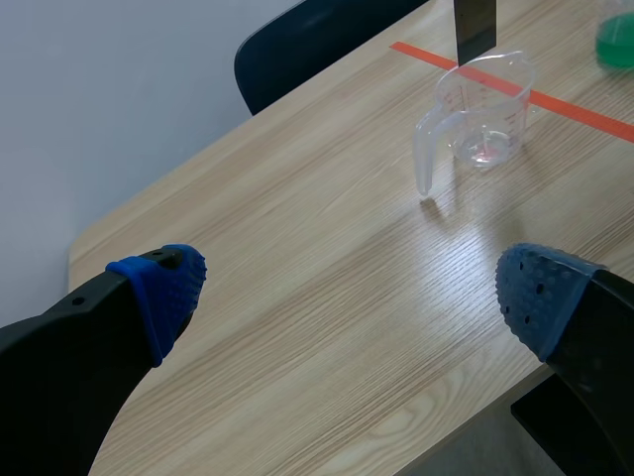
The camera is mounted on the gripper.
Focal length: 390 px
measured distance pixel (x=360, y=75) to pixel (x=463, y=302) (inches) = 17.9
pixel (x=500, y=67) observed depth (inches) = 15.5
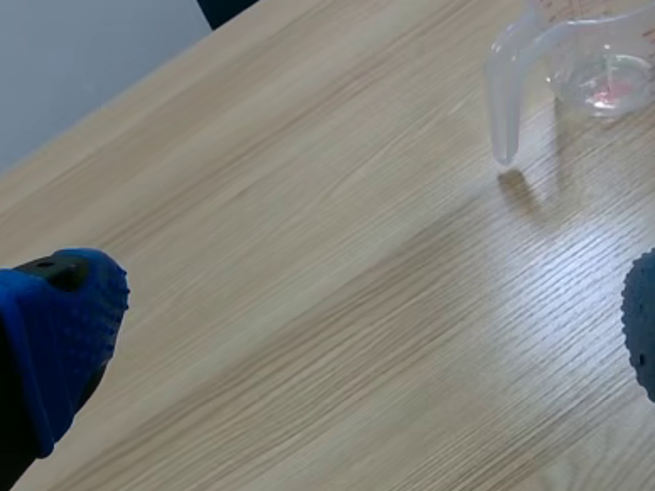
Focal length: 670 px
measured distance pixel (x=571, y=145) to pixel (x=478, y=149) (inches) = 2.4
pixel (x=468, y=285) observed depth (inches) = 15.2
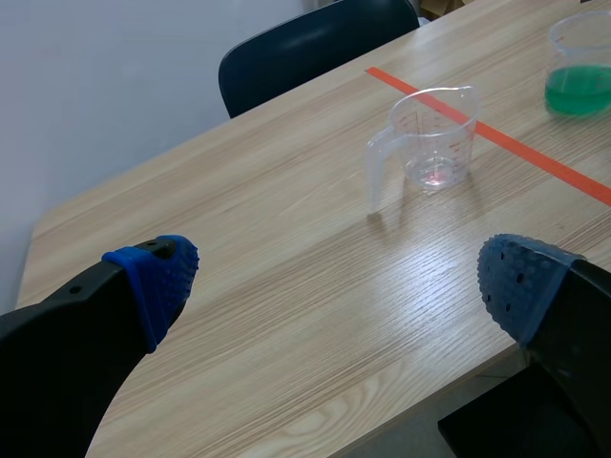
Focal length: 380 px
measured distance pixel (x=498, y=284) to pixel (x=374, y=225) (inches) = 12.4
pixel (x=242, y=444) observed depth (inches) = 11.7
